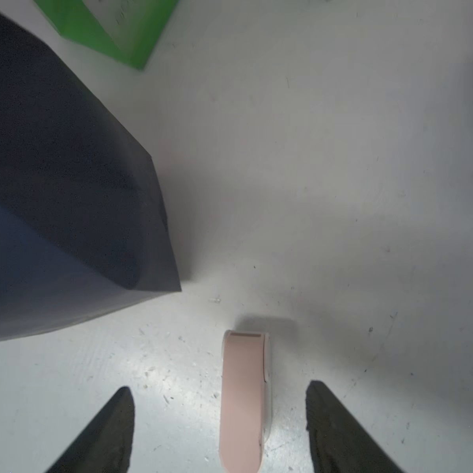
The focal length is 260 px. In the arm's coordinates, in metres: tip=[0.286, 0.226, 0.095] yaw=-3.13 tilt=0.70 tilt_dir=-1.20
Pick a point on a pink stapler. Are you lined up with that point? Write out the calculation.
Pink stapler: pixel (241, 393)
Going straight down, the gripper lands at: (234, 363)
Error right in the image ≈ 0.004 m
Error up in the image ≈ -0.014 m
Image right, in the arm's axes = (cos(yaw), sin(yaw)) = (cos(-3.13), sin(-3.13)) = (-1.000, -0.012)
Image up, in the arm's axes = (-sin(yaw), cos(yaw)) = (0.012, -1.000)
Move = error right · image right + error up · image up = 0.004 · (-1.000, -0.012) + (-0.014) · (0.012, -1.000) = (-0.004, 0.014) m
New position = tip + move = (0.286, 0.226) + (-0.004, 0.014) = (0.282, 0.240) m
Length of the move = √((-0.004)² + 0.014²) = 0.015 m
Lined up (within 0.02 m)? 0.015 < 0.02, so yes
